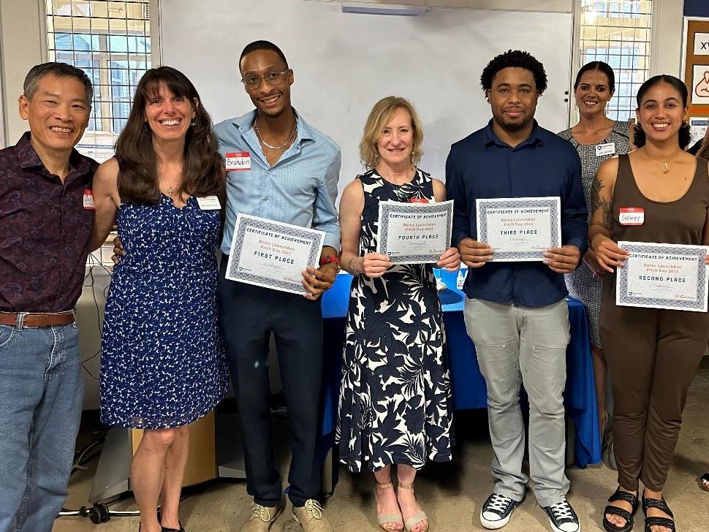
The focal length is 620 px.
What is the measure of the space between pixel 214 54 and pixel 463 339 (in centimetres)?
211

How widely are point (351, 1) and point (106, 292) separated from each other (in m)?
2.21

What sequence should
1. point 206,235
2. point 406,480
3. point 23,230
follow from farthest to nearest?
point 406,480 > point 206,235 > point 23,230

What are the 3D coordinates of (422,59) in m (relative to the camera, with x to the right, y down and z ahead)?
(0.41, -1.25, 3.73)

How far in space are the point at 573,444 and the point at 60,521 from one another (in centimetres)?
234

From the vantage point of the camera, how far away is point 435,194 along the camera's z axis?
236 centimetres

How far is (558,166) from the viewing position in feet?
7.50

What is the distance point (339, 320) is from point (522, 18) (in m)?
2.39

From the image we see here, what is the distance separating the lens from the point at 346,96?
3.68 metres

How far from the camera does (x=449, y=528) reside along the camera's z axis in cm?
248

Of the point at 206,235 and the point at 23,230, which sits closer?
the point at 23,230

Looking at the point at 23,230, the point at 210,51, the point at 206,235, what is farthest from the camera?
the point at 210,51

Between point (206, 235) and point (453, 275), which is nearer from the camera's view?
point (206, 235)

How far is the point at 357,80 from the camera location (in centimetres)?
368

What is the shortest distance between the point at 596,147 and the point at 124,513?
2713mm

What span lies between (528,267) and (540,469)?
0.84m

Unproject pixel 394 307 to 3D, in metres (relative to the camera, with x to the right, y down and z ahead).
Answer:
(0.15, 0.16, 2.31)

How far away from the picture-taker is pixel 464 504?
268cm

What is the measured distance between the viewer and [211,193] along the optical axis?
6.84 feet

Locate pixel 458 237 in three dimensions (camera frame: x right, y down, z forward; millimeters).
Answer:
(400, -108, 2365)

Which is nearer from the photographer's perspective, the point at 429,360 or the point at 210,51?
the point at 429,360

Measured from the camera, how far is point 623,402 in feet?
7.80

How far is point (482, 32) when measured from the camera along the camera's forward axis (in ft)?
12.4
